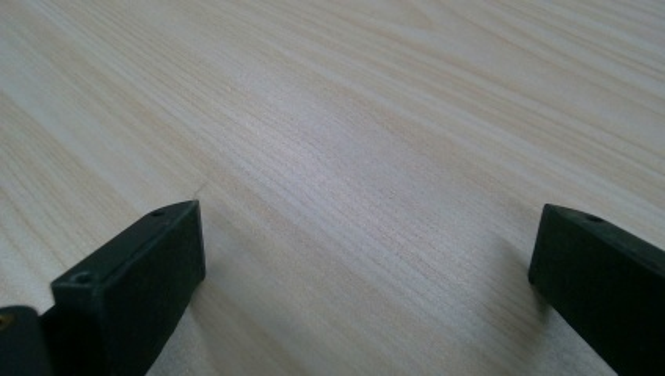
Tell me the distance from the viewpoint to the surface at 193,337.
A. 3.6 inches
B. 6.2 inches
A

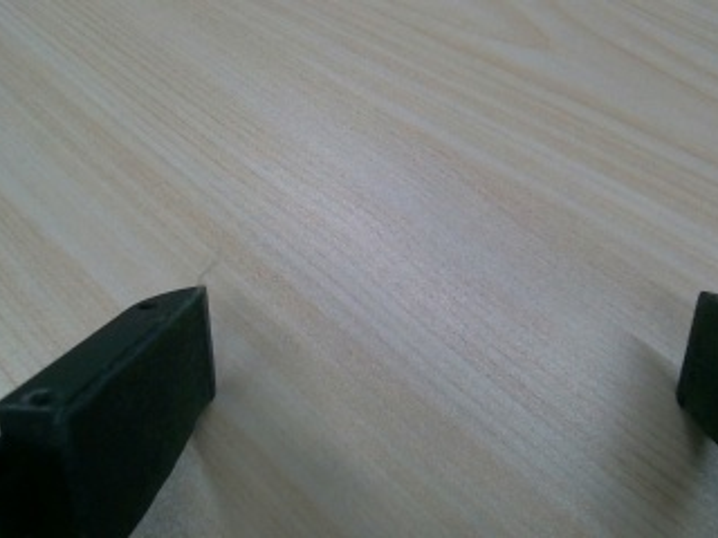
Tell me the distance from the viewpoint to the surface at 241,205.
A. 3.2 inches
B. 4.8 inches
B

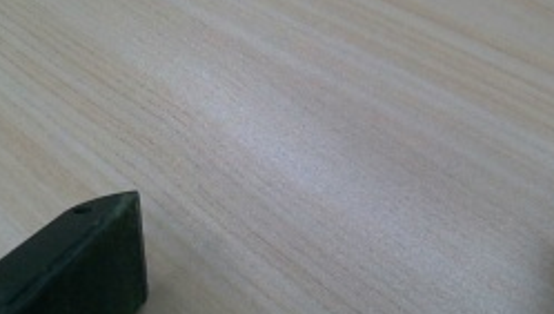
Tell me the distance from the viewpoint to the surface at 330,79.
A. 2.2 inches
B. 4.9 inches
B

